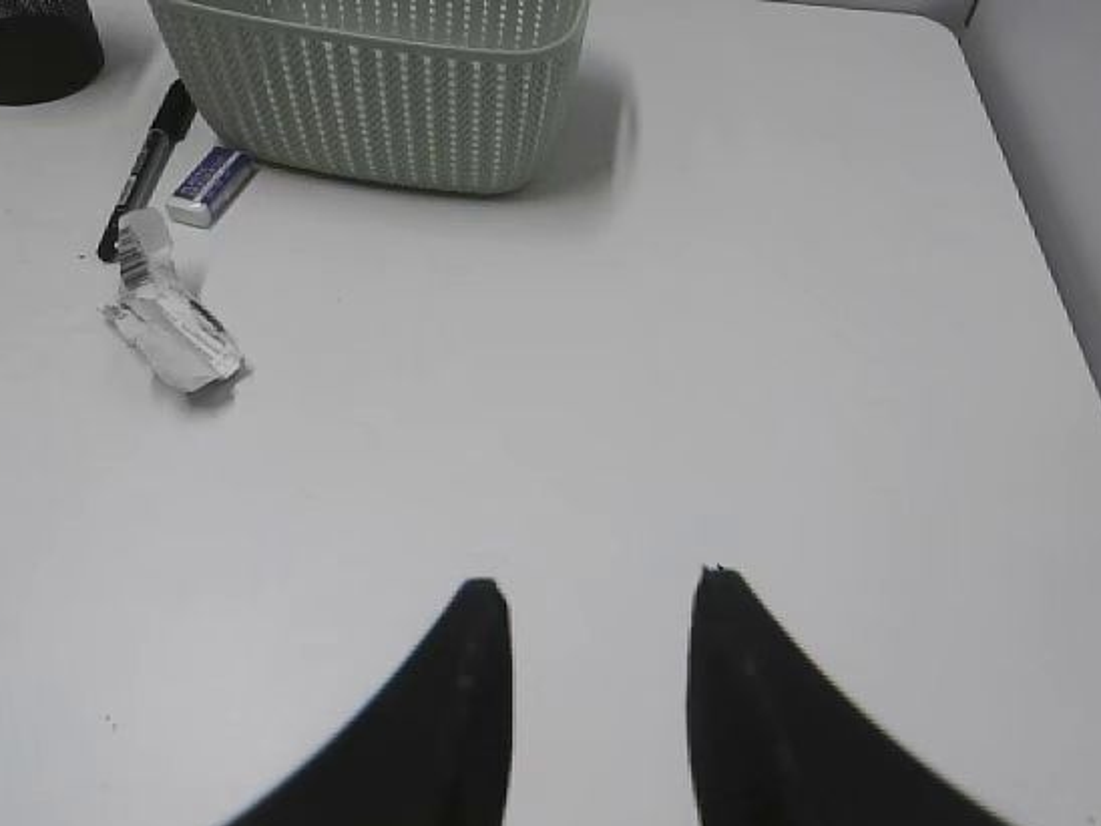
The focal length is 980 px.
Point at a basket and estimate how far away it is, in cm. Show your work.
Position in the image: (438, 95)
Edges: (193, 97), (567, 97)
Span in pixels = 567 - 193 = 374 px
True span ≈ 18.3 cm
Distance = focal length · true span / span in pixels = 980 · 18.3 / 374 = 48.0 cm
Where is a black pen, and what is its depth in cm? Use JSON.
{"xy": [175, 115], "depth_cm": 52.6}
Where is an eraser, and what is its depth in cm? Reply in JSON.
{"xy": [219, 175], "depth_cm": 49.2}
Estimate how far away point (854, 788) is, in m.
0.075
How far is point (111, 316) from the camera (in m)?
0.435
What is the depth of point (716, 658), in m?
0.100
